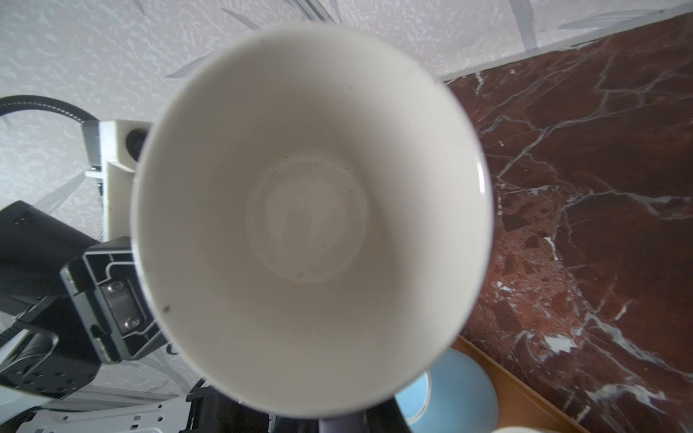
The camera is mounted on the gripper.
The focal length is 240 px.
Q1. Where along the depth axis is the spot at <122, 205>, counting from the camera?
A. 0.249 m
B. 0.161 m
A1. B

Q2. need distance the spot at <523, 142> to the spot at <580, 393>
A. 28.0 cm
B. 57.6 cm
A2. A

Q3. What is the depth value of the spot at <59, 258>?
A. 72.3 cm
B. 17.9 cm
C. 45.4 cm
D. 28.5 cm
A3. B

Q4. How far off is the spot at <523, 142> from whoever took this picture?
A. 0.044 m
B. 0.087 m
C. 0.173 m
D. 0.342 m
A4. D

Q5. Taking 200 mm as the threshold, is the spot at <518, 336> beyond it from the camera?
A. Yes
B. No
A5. A

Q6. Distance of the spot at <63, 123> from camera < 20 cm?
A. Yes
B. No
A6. B

